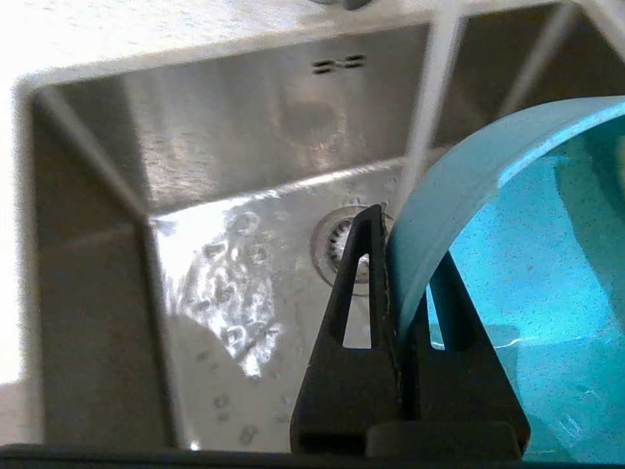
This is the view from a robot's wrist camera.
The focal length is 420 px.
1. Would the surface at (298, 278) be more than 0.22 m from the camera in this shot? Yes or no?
yes
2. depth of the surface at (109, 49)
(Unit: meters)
about 0.346 m
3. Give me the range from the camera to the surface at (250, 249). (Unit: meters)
about 0.510 m
